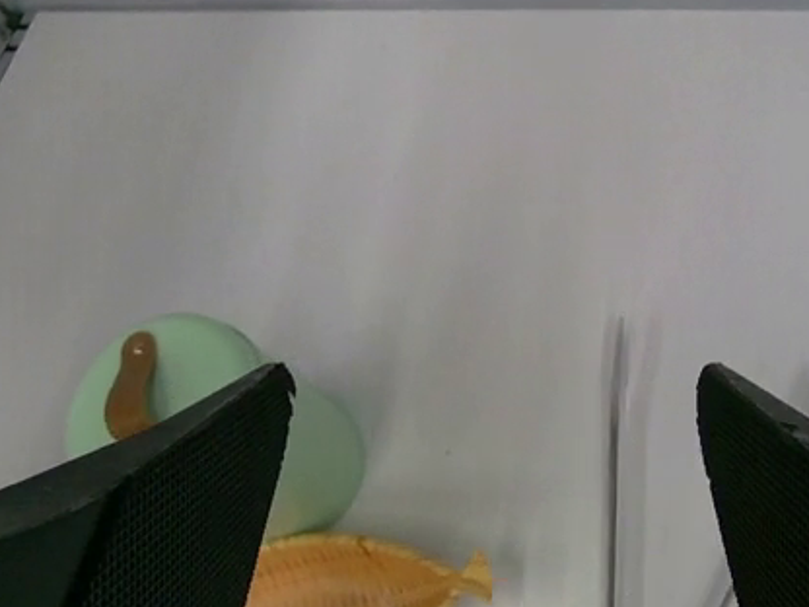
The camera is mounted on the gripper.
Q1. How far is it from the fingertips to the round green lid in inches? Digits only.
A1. 11.3

